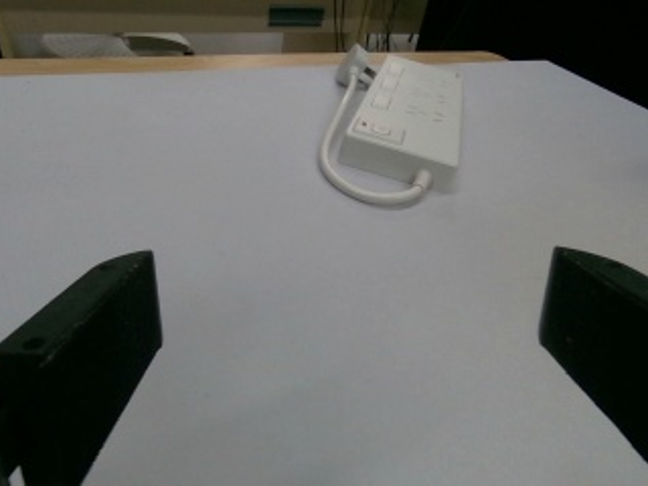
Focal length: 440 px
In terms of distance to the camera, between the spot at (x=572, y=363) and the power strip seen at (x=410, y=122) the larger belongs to the power strip seen at (x=410, y=122).
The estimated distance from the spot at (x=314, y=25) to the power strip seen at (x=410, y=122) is one hundred forty-two centimetres.
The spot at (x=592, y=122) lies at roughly fifty-one centimetres from the camera.
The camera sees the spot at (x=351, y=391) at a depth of nineteen centimetres.
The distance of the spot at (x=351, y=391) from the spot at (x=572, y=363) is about twelve centimetres.
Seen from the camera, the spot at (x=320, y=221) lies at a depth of twenty-eight centimetres.
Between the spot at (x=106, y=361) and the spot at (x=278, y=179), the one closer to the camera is the spot at (x=106, y=361).
